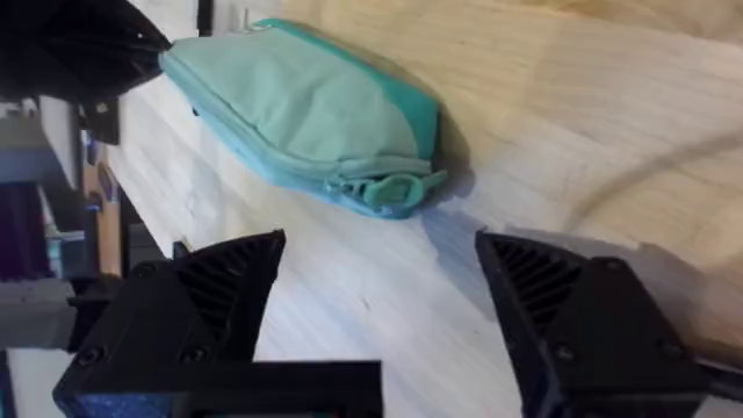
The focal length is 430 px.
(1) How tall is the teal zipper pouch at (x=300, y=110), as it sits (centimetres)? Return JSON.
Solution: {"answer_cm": 9.3}
